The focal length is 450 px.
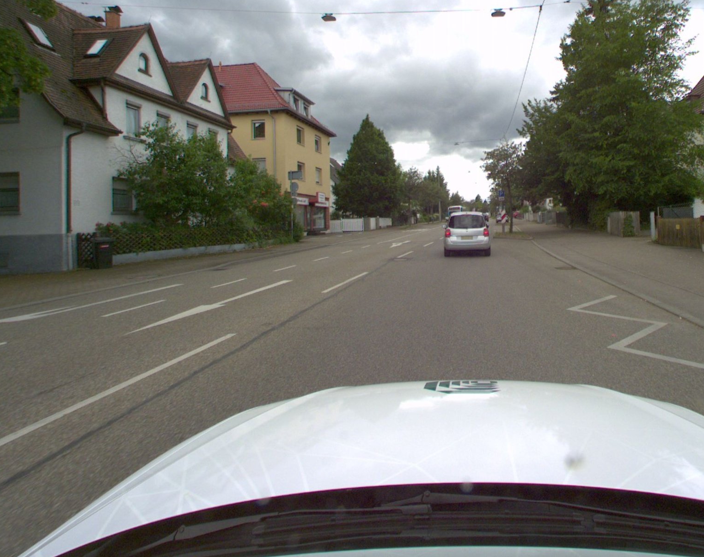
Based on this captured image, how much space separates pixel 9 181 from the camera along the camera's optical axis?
60.7ft

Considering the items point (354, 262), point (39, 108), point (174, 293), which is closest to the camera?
point (174, 293)

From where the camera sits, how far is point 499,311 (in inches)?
267

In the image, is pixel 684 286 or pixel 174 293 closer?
pixel 684 286

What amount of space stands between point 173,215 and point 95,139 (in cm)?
374

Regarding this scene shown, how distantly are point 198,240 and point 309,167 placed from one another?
18373 millimetres

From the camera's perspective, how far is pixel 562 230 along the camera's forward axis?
88.8 ft

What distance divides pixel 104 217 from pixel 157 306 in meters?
11.3

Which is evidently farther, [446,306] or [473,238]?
[473,238]

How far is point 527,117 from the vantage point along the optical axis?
26345mm

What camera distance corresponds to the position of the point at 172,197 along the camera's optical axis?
1927 centimetres

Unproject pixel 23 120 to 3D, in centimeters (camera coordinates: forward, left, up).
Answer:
(1795, 1104, 557)

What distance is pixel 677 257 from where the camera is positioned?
11016 mm

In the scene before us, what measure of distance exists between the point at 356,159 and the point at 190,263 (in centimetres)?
3242

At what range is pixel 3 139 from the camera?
59.9ft

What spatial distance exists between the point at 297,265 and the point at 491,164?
14.9 meters

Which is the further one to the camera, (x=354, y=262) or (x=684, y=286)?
(x=354, y=262)

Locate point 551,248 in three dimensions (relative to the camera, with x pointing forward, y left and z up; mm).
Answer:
(16557, -7899, 1059)

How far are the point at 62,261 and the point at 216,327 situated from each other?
43.2 feet

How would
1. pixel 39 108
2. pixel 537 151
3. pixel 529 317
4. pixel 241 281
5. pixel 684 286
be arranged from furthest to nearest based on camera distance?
pixel 537 151 > pixel 39 108 > pixel 241 281 > pixel 684 286 > pixel 529 317

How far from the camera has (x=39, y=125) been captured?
17755 mm

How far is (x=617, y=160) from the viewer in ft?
63.7

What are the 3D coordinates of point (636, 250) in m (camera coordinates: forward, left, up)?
(13.56, -9.62, 0.78)
